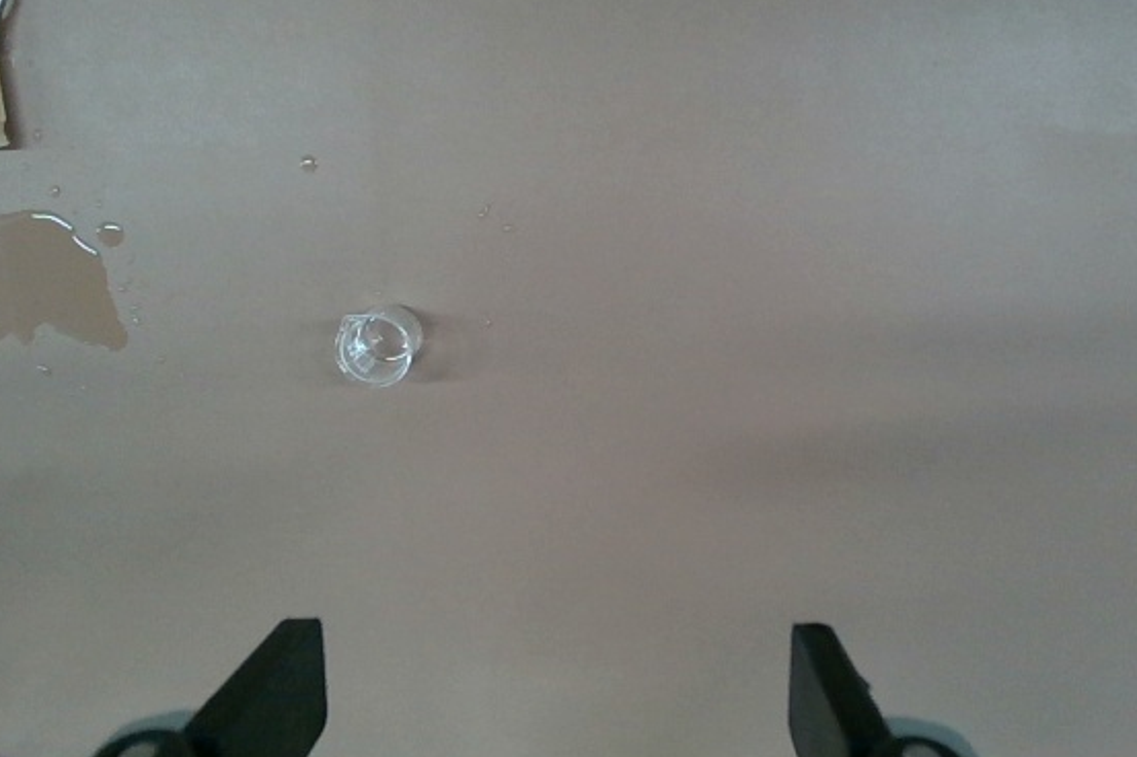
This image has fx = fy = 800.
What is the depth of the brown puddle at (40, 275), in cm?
56.2
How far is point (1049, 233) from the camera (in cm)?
57.3
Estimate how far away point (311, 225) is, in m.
0.552
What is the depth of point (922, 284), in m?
0.578
